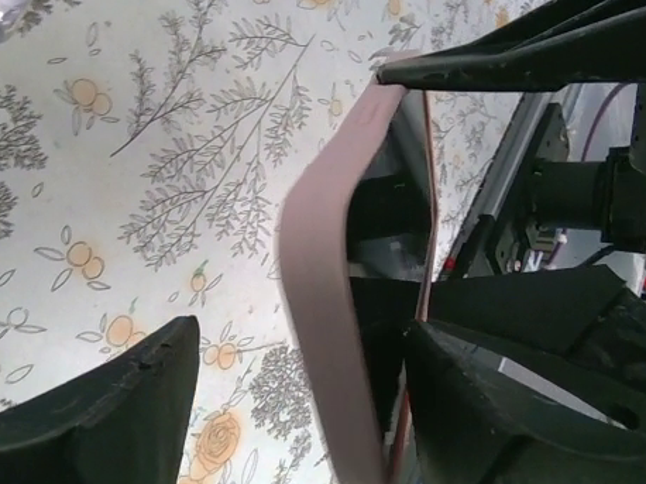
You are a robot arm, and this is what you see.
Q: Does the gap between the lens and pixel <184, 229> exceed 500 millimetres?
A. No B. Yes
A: A
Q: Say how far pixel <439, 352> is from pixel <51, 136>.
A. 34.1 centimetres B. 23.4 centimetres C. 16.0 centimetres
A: C
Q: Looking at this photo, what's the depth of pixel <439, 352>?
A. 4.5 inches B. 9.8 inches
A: A
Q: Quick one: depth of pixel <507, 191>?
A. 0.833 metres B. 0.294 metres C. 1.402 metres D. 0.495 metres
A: D
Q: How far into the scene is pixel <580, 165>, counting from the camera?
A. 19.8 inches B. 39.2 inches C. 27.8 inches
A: A
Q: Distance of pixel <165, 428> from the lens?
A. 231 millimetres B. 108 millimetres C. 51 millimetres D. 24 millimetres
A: B
